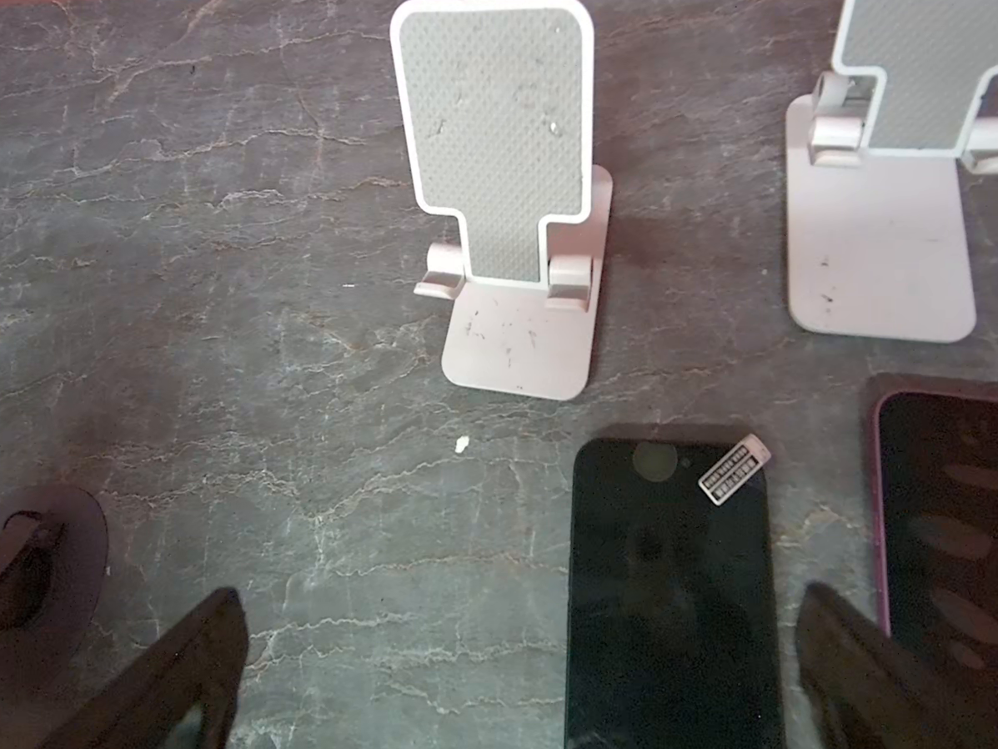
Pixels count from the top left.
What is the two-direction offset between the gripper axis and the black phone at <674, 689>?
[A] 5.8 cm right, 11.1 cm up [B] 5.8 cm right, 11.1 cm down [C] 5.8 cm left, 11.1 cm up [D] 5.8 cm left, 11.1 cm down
B
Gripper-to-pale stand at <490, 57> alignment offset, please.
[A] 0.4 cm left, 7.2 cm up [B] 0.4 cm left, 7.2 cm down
A
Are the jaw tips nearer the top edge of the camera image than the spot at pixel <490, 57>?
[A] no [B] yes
A
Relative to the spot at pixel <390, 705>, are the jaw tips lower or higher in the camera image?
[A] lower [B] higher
B
